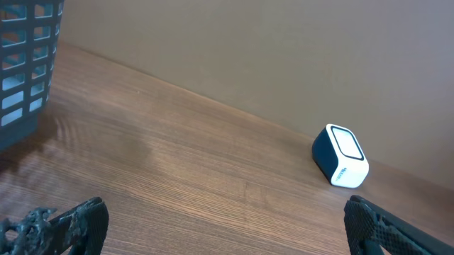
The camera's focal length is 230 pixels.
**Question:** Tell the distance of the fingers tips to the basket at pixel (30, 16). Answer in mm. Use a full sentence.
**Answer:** Measured at the fingertips, my distance to the basket is 256 millimetres.

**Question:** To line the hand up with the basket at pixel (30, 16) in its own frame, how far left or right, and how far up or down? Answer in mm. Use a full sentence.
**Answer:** The sideways and vertical offset from the gripper's axis to the basket at pixel (30, 16) is 182 millimetres to the left and 72 millimetres up.

